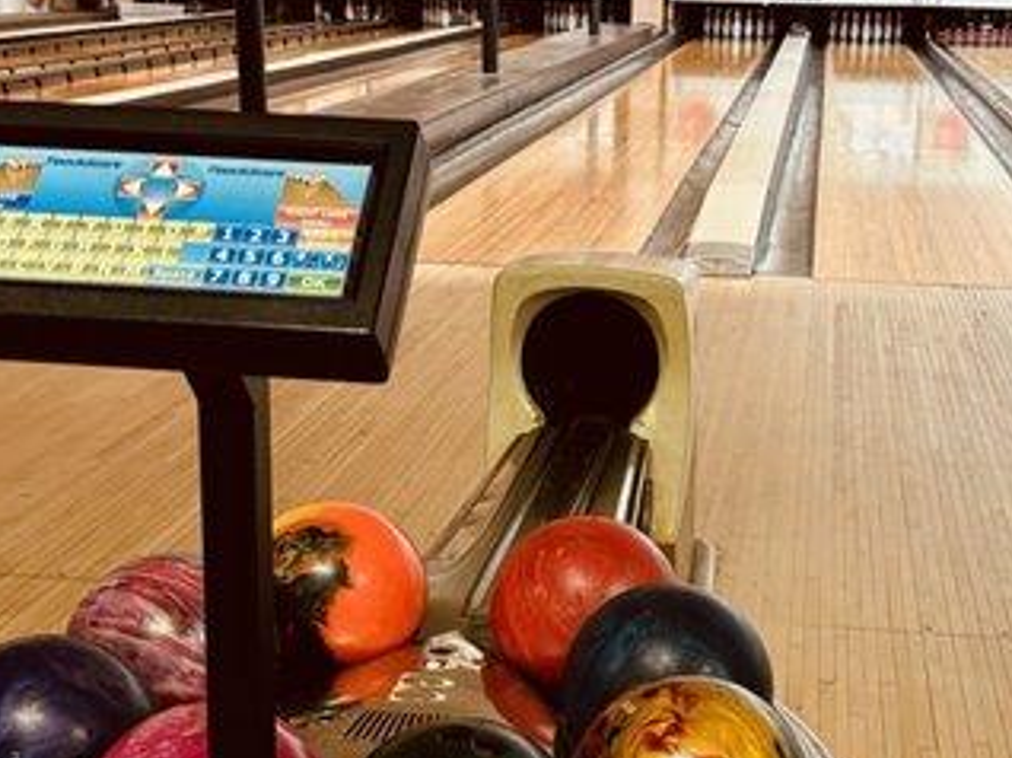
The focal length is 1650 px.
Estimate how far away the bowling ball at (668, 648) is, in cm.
130.7
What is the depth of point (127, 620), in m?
1.330
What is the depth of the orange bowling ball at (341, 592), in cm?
152.8
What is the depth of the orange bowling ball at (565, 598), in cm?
150.7
